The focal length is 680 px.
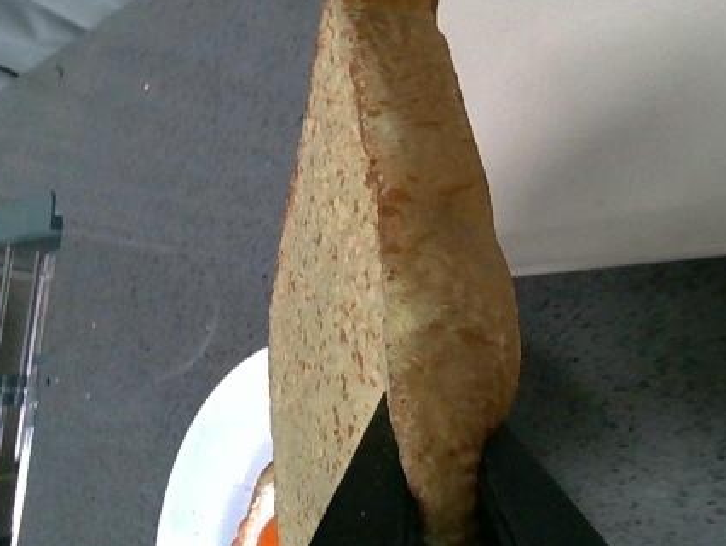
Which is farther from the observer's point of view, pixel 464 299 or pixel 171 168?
pixel 171 168

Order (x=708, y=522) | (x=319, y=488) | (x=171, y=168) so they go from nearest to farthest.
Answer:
(x=319, y=488)
(x=708, y=522)
(x=171, y=168)

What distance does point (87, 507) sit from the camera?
0.506 m

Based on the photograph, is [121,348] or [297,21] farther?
[121,348]

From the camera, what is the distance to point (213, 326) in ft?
1.363

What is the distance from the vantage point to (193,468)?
35.9cm

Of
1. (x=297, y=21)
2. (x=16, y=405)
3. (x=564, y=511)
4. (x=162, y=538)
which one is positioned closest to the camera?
(x=564, y=511)

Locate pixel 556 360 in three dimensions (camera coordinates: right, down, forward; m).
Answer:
(0.070, 0.032, 0.248)

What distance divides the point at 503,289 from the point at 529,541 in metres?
0.028

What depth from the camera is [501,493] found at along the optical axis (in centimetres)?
7.5

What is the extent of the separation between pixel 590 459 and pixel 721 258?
0.262 feet

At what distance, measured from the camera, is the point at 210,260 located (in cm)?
43.0

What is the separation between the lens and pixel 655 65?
23.3 cm

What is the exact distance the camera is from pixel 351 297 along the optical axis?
0.099 meters

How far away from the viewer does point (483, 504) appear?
0.076 meters

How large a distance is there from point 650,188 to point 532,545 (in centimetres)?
18.8

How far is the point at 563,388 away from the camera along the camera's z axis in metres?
0.245

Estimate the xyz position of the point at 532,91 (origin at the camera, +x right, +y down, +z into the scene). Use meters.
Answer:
(0.068, -0.073, 0.269)

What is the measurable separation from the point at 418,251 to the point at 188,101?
44.1 centimetres

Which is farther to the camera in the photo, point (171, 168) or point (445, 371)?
point (171, 168)

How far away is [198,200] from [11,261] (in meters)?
0.382

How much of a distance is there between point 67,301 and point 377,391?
22.27 inches

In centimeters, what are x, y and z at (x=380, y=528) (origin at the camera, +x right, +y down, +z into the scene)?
(0.2, 2.6, 7.0)
